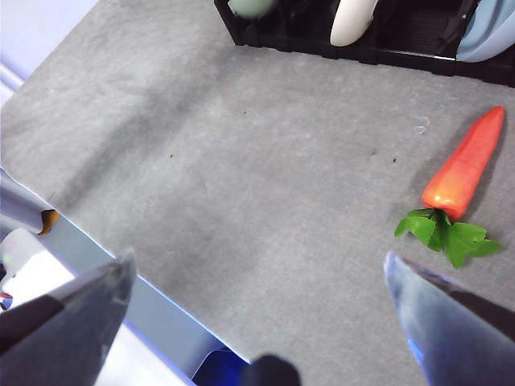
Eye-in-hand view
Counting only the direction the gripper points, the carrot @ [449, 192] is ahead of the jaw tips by 19 centimeters.
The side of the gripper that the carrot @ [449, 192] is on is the right.
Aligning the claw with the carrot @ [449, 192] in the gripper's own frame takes 17 centimeters right and 5 centimeters down.
